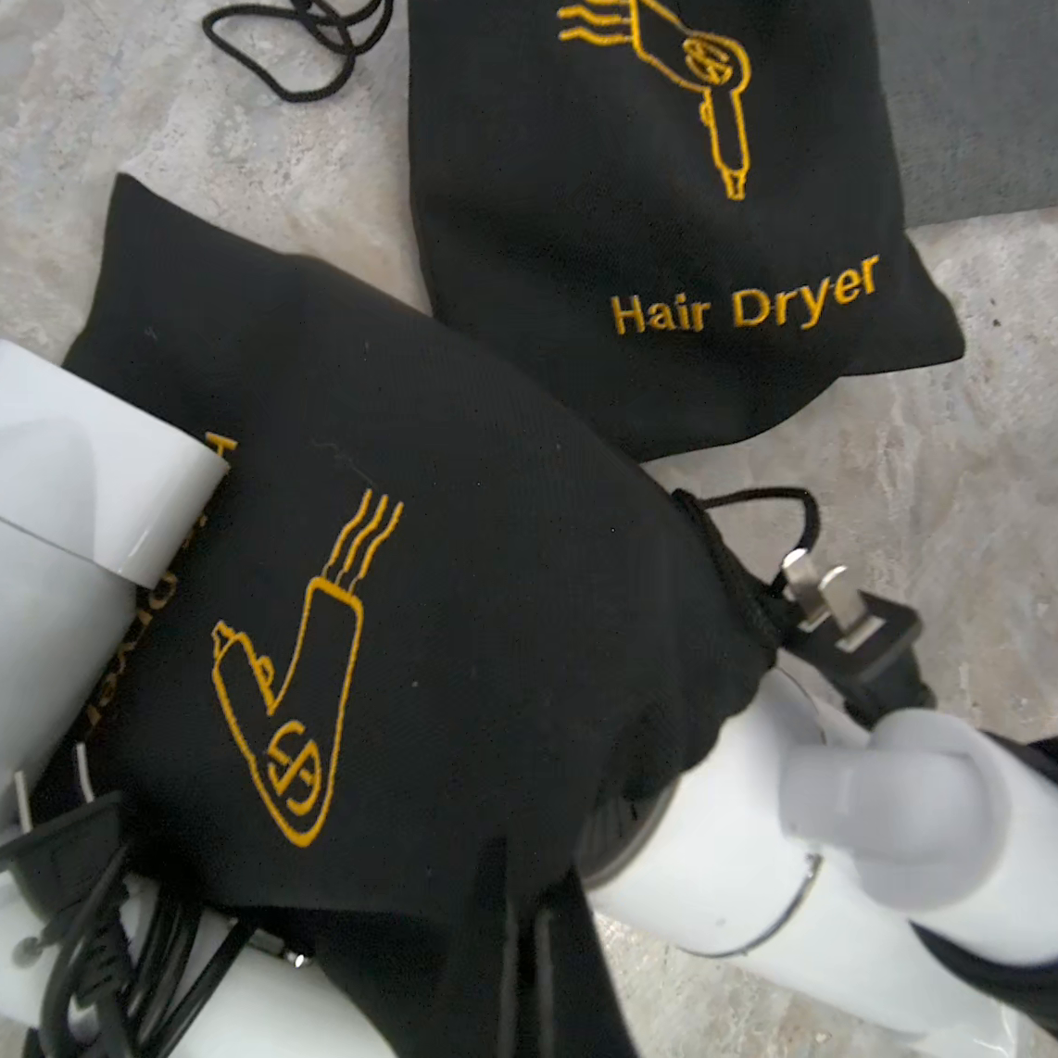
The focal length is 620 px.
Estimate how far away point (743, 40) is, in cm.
19.7
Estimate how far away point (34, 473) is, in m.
0.148
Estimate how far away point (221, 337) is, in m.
0.187
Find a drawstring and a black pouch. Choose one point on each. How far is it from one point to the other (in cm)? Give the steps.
Drawstring: pixel (311, 9), depth ~ 24.4 cm
Black pouch: pixel (658, 191), depth ~ 18.6 cm
Gap across the image ~ 15.6 cm
Depth gap = 24.4 - 18.6 = 5.8 cm
Total distance = sqrt(gap across the image**2 + depth gap**2) = sqrt(15.6**2 + 5.8**2) = 16.6 cm
